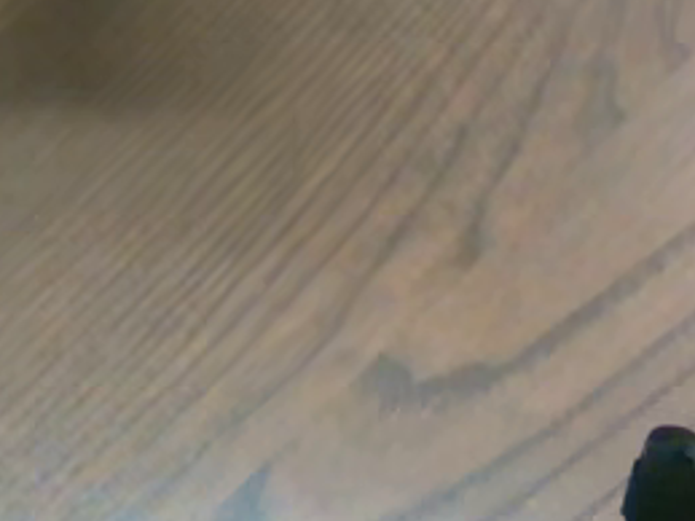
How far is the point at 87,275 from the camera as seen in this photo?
0.984 ft

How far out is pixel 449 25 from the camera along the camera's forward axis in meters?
0.33

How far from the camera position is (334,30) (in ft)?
1.06

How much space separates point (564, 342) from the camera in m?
0.32

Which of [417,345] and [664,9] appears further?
[664,9]

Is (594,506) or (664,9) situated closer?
(594,506)

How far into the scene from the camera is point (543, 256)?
0.33 meters

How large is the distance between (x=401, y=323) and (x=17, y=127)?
0.508ft

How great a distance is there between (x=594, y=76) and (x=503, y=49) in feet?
0.11

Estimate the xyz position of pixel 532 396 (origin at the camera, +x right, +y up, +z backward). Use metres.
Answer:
(0.061, -0.045, -0.319)

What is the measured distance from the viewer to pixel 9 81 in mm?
304

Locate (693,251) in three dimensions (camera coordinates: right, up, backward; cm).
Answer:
(12.0, 0.5, -33.4)

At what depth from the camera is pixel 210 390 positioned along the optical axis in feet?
0.99

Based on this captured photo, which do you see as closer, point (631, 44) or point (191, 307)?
point (191, 307)

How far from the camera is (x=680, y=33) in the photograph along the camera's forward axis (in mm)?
344

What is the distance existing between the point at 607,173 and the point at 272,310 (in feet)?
0.43

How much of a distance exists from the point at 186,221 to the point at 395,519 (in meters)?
0.12

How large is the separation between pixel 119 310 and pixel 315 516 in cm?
9.6

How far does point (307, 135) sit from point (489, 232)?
7.3 cm

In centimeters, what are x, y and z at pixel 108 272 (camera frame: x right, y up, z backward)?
(-8.5, -0.4, -30.1)

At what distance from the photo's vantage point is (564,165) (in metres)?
0.33
